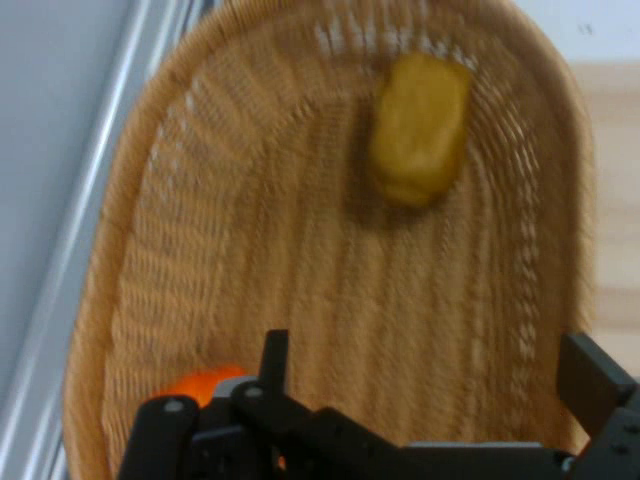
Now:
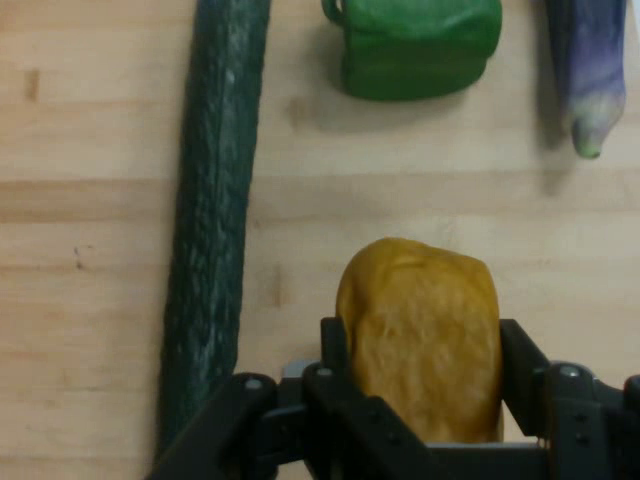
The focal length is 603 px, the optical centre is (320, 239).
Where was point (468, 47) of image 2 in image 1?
out of view
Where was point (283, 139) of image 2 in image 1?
out of view
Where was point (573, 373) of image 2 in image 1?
on the gripper
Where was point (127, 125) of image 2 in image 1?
out of view
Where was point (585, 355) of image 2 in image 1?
out of view
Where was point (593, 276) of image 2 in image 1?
out of view
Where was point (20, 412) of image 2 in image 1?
out of view
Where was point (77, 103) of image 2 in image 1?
out of view
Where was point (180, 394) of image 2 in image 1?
out of view
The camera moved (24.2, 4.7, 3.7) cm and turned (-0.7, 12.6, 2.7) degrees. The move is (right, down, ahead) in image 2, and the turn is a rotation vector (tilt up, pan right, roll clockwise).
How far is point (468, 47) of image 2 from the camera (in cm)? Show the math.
Match in image 1: out of view, so can't triangulate
Depth ≈ 28.5 cm
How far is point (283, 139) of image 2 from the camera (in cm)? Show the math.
Match in image 1: out of view, so can't triangulate
Depth ≈ 32.9 cm
